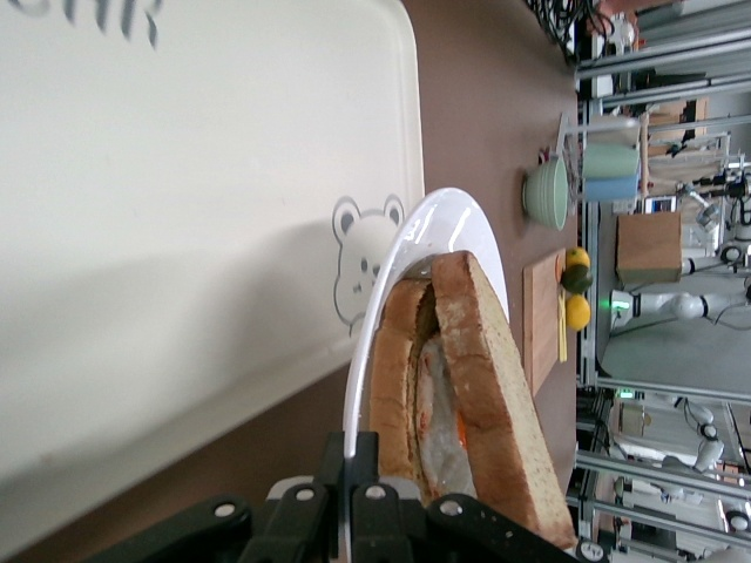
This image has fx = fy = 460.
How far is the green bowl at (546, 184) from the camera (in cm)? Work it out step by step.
Physical size: about 9.9 cm
Opposite edges: (545, 163), (545, 224)
Size in pixels = 224 - 163 = 61 px
Distance = focal length * physical size / size in pixels = 460 * 9.9 / 61 = 74.7 cm
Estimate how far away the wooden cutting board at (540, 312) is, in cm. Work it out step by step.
Physical size: about 25.2 cm
Opposite edges: (535, 393), (544, 257)
Size in pixels = sqrt((544 - 535)^2 + (393 - 257)^2) = 136 px
Distance = focal length * physical size / size in pixels = 460 * 25.2 / 136 = 85.2 cm
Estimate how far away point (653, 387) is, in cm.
191.5
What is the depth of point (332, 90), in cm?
30.4
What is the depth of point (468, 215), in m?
0.236
